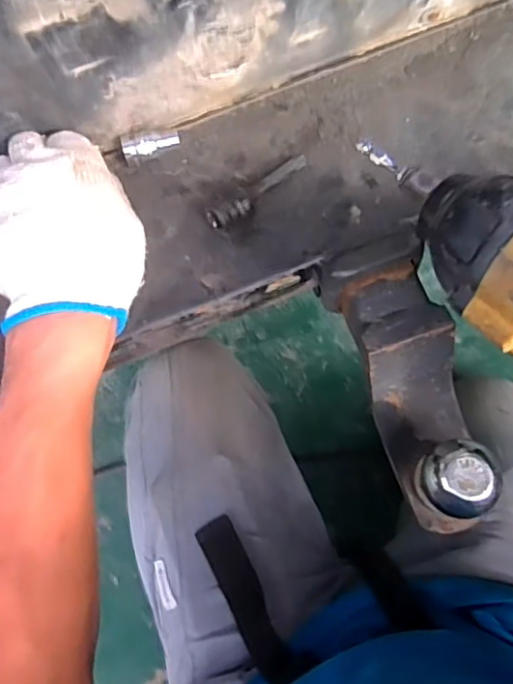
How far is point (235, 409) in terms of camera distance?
603mm

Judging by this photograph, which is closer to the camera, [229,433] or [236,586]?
[236,586]

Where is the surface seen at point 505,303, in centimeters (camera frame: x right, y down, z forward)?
(8.8, -1.3, 20.8)

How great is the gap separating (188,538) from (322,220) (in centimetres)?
29.9

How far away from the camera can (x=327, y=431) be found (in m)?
0.880

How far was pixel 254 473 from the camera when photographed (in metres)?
0.574

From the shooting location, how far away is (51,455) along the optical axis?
0.994 ft

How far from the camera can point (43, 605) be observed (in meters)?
0.287

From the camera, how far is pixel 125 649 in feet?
2.740

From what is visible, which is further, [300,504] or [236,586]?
[300,504]

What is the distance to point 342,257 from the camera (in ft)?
1.270

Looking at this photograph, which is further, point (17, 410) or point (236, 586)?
point (236, 586)

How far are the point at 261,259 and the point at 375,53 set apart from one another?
0.604 feet

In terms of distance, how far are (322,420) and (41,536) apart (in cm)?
62.6

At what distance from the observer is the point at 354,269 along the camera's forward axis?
387 millimetres

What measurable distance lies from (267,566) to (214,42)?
40.1 centimetres

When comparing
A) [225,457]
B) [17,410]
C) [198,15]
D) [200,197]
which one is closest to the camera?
[17,410]

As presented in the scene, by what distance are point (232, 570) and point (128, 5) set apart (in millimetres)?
421

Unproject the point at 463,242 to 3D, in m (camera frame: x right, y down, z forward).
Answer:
(0.078, -0.037, 0.221)

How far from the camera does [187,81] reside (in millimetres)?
395

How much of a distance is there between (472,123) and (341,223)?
0.392 ft

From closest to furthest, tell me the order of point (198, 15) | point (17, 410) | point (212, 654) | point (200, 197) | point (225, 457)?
point (17, 410) → point (198, 15) → point (200, 197) → point (212, 654) → point (225, 457)

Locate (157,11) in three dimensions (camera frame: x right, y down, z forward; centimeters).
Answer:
(-5.5, -18.6, 33.6)
